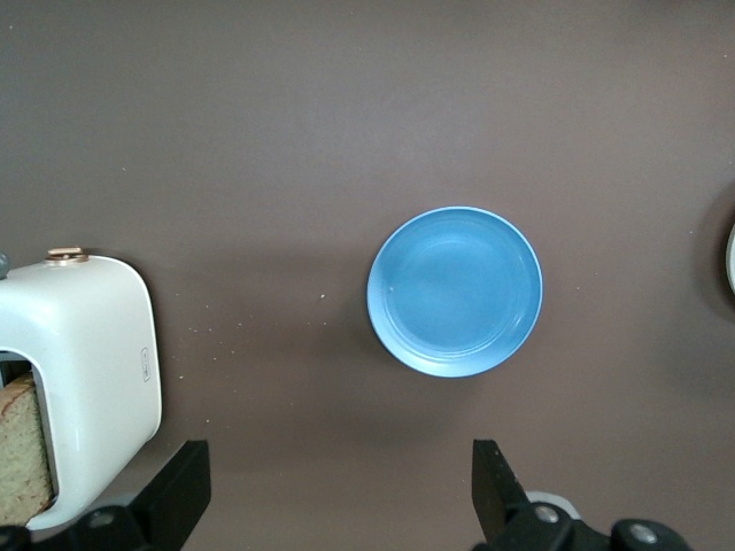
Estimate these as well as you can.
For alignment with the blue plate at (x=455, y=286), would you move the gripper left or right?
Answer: right
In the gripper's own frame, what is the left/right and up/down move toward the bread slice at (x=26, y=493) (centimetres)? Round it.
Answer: 28 centimetres to the left; 13 centimetres down
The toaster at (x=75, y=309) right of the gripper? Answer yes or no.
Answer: no
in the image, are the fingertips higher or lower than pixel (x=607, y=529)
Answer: higher
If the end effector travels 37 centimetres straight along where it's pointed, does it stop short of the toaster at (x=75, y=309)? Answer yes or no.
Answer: no
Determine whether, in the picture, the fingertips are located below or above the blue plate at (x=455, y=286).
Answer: below
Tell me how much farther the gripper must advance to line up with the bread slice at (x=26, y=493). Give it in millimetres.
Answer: 196 millimetres
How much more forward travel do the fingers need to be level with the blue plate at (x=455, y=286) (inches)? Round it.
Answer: 14 inches
